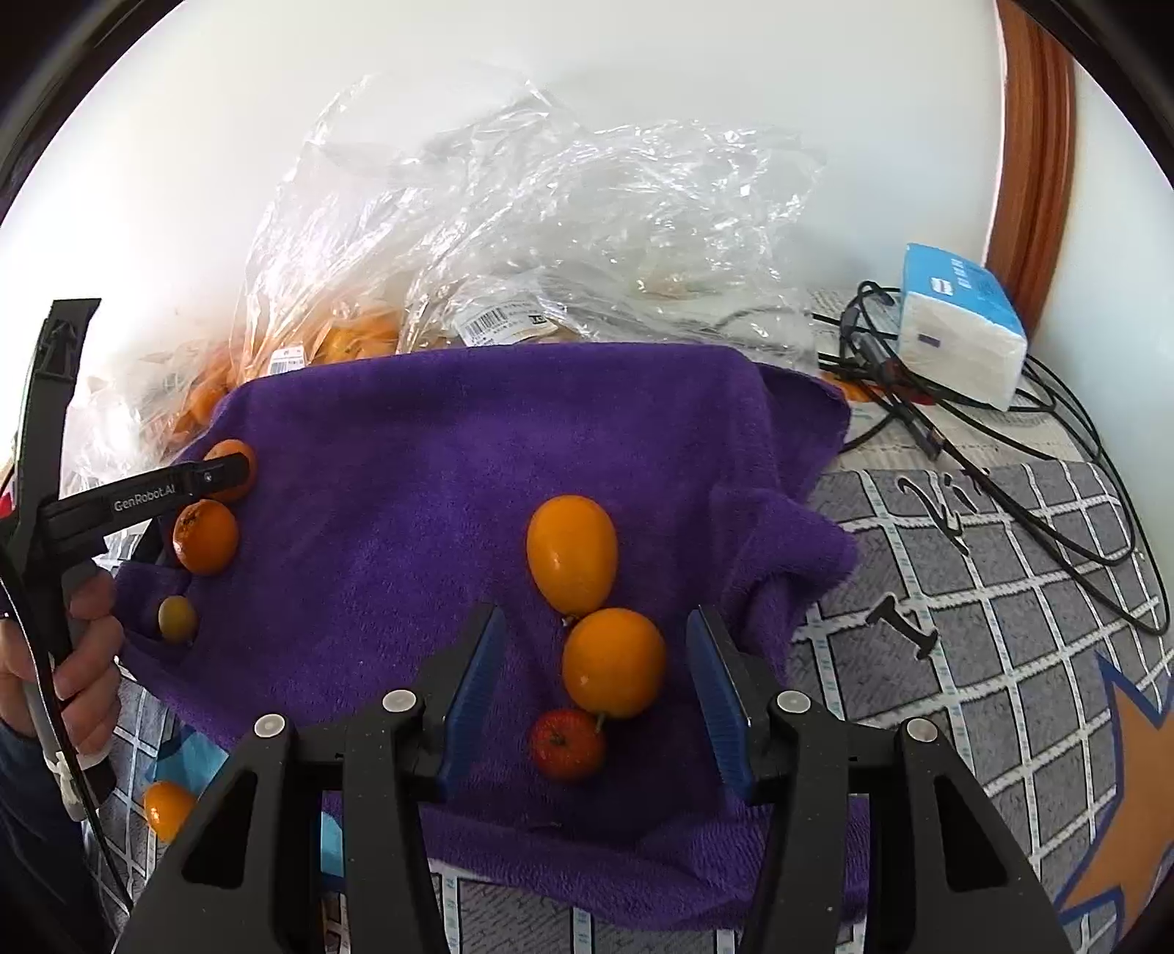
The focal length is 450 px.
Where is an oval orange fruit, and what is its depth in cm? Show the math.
Position in the image: (574, 552)
Edge pixels: (526, 558), (618, 554)
Span in pixels = √((618 - 526)² + (558 - 554)²) = 92 px
Physical span ≈ 3.0 cm
Depth = focal length × physical span / span in pixels = 450 × 3.0 / 92 = 14.7 cm
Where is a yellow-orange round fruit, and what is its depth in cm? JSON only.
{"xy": [615, 661], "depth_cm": 11.8}
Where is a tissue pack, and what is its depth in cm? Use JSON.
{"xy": [961, 323], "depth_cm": 18.6}
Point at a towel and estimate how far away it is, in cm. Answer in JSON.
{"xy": [454, 456], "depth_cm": 21.3}
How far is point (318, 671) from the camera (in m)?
0.146
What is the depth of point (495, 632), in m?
0.102
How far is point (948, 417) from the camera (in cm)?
20.3
